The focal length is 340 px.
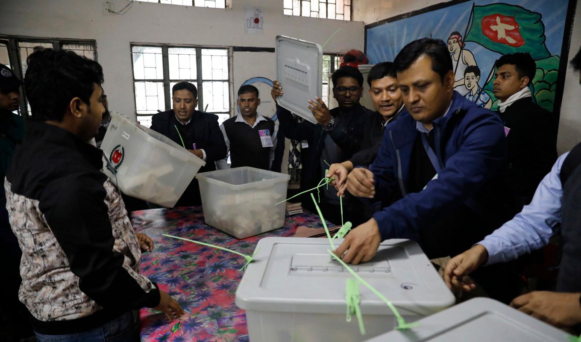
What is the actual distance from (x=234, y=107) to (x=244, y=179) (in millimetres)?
3871

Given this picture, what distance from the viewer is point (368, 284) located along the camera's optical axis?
665 millimetres

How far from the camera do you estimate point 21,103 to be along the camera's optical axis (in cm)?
465

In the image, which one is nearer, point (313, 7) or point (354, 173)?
point (354, 173)

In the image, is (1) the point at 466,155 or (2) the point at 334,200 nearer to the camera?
(1) the point at 466,155

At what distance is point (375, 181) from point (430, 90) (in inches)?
15.0

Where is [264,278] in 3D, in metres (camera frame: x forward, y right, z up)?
(0.73, -0.06, -0.23)

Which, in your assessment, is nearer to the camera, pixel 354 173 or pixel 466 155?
pixel 466 155

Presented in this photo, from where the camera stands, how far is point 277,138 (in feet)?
11.8

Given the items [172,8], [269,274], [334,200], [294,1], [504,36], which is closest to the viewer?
[269,274]

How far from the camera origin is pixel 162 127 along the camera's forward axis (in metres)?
2.82

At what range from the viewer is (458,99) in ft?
3.88

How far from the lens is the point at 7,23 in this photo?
434 cm

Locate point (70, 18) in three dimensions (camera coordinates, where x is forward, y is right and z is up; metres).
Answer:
(4.61, -2.95, 2.05)

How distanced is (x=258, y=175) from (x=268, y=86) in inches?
159

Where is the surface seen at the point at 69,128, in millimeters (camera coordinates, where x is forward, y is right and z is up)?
(1014, -650, 127)

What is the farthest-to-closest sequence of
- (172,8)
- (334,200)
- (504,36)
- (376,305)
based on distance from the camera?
(172,8) > (504,36) > (334,200) > (376,305)

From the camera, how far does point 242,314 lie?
3.59 feet

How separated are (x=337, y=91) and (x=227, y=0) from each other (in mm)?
3759

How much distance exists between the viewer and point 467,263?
2.97 ft

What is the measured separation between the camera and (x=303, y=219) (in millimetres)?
1977

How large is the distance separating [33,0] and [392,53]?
5.13 metres

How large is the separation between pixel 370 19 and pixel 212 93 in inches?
122
